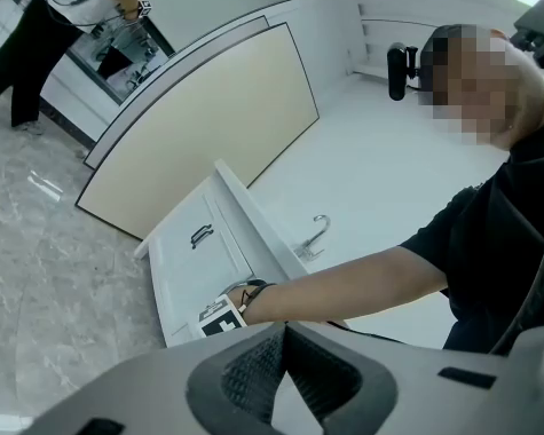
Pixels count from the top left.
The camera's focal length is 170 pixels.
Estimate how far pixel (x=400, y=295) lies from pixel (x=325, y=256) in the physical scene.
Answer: 77.3 centimeters.
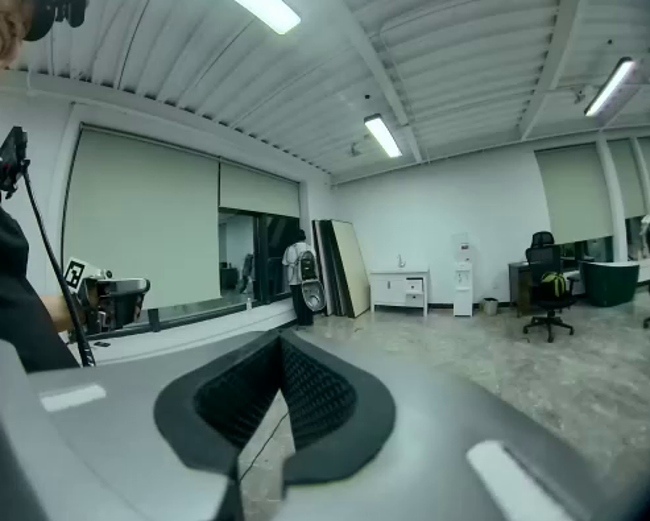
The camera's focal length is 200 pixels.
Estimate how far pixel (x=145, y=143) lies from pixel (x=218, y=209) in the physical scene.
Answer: 129.4 centimeters.
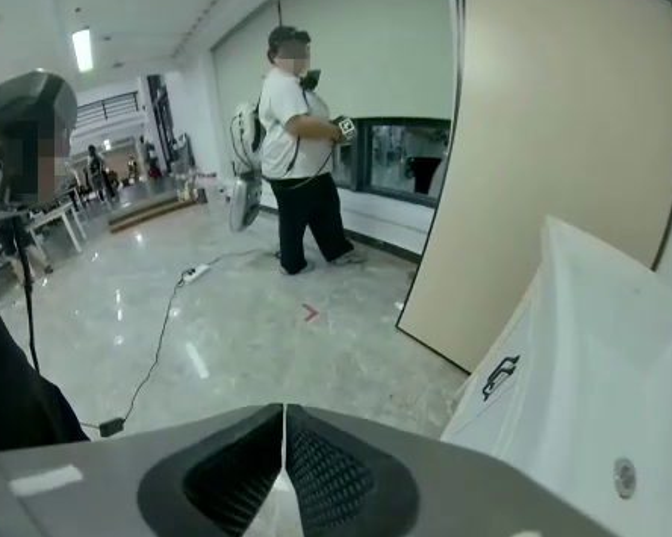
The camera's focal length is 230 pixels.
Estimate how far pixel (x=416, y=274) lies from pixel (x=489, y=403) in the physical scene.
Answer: 81.3 centimeters.
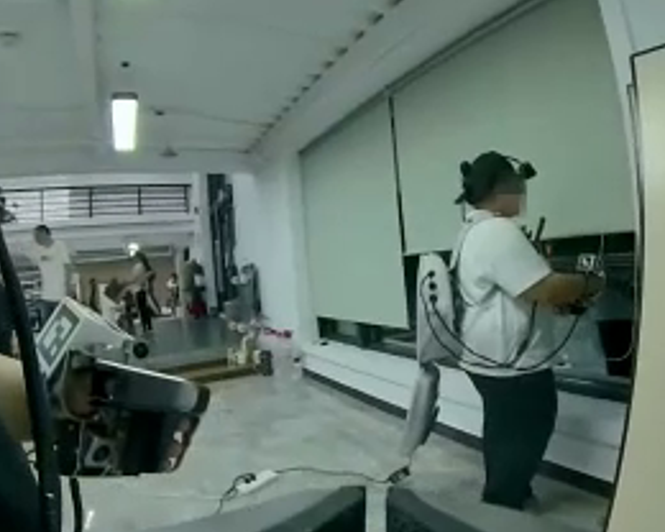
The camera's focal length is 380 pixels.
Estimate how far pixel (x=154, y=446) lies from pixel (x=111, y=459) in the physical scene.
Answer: 4.2 centimeters.
